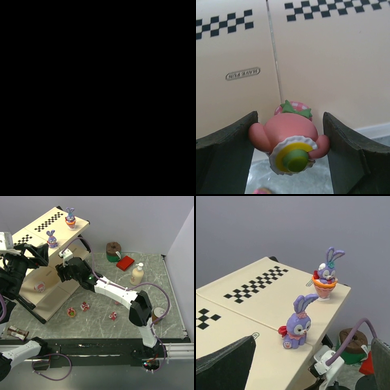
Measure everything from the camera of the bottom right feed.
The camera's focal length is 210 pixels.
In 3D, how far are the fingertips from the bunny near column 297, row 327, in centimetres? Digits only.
13.4
